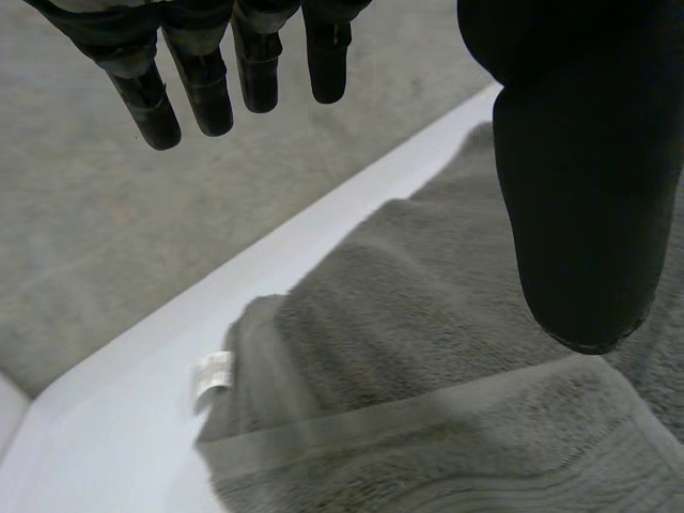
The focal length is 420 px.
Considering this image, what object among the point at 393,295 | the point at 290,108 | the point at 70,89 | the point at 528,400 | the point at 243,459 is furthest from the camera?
the point at 290,108

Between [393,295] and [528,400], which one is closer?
[528,400]

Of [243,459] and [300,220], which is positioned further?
[300,220]

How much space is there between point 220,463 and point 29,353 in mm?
500

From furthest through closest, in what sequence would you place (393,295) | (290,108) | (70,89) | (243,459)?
(290,108) > (70,89) > (393,295) > (243,459)

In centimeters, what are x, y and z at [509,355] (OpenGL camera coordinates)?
(9.0, -5.2, -22.6)

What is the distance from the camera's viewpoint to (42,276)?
22.64 inches

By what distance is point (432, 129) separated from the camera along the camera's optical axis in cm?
73.2

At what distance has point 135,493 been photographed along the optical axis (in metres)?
0.292

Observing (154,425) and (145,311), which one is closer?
(154,425)

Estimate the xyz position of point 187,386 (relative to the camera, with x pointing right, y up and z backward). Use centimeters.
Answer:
(-14.2, -11.6, -38.2)

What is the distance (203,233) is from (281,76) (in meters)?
0.271

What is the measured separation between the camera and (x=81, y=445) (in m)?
0.394

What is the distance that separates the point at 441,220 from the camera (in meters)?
0.374

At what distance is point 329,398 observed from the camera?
25.0 centimetres

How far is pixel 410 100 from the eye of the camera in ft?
2.428

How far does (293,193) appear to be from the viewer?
0.692 meters

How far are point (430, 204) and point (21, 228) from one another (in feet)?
1.747

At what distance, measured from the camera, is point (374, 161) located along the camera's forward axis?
2.414ft

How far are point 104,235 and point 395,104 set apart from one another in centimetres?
51.2

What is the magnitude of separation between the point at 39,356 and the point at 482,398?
639 millimetres

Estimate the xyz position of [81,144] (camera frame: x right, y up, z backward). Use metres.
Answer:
(-0.351, 0.155, -0.559)
